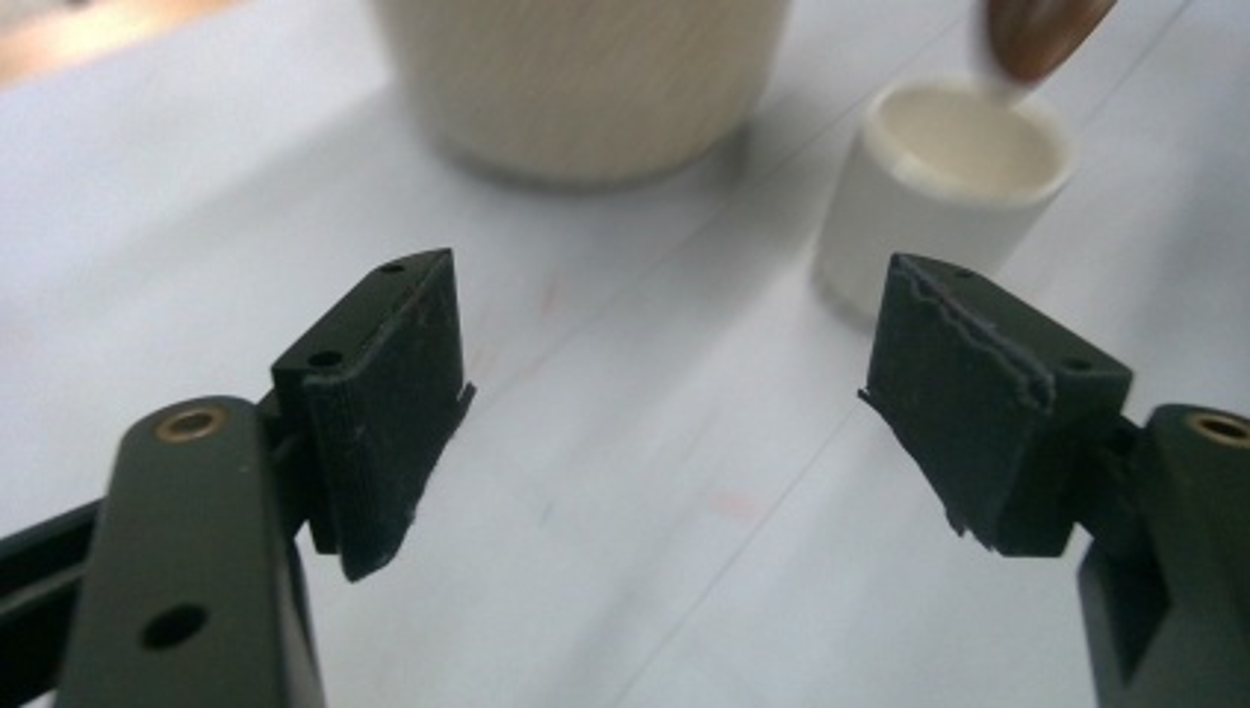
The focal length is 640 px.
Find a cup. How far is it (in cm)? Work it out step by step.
Location: (947, 199)
Opposite edges: (853, 147), (1010, 252)
Size in pixels = sqrt((1010 - 853)**2 + (252 - 147)**2) = 189 px
True size ~ 5.8 cm
Distance from the camera = focal length * true size / size in pixels = 640 * 5.8 / 189 = 19.6 cm
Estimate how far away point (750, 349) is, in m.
0.233
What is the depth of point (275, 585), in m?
0.054
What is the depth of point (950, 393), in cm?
9.2
